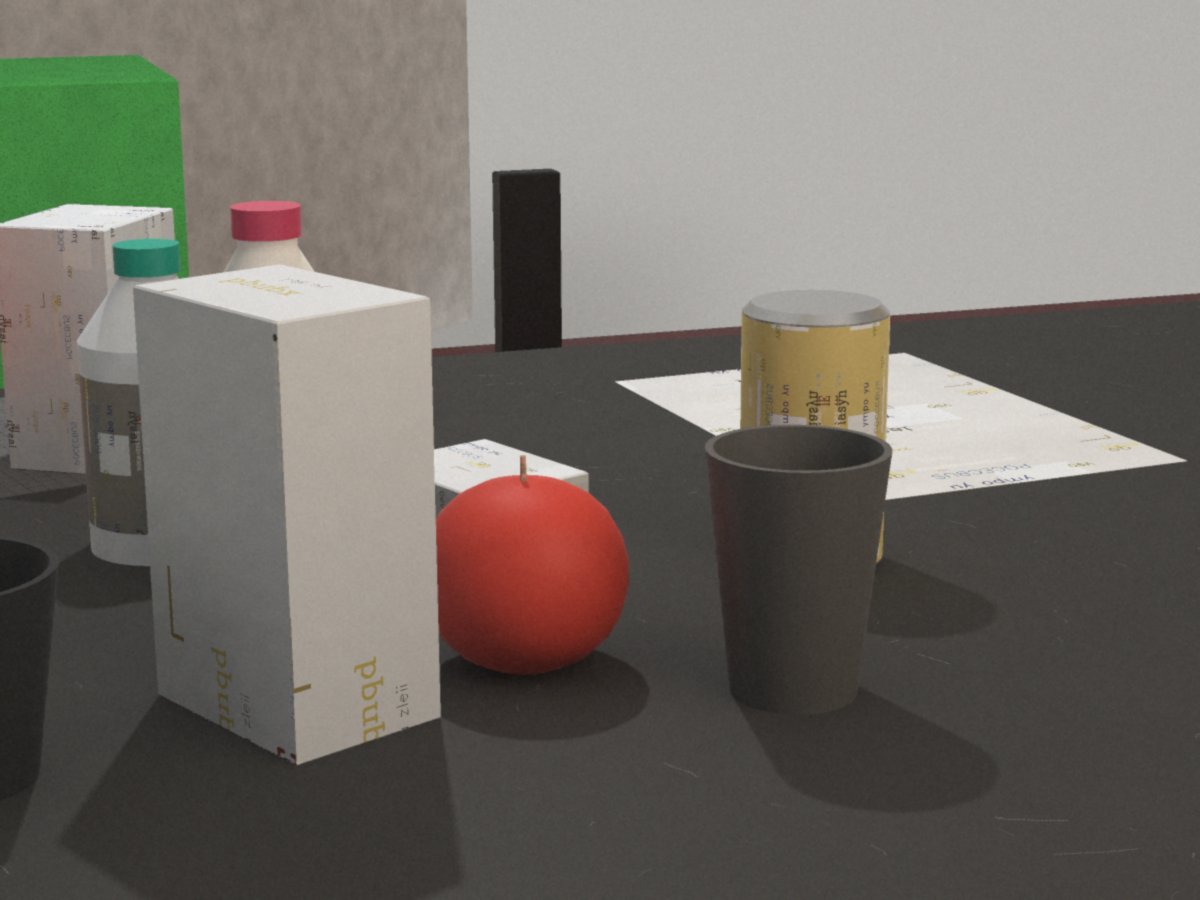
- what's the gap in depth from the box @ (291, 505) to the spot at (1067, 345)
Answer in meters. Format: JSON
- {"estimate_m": 0.701}
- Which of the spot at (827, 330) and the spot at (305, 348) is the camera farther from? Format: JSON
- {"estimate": "spot at (827, 330)"}
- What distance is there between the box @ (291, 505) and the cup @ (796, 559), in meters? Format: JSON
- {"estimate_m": 0.185}
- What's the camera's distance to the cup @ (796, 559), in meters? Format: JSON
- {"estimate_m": 0.768}
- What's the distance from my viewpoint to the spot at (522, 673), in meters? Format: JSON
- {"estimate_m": 0.823}
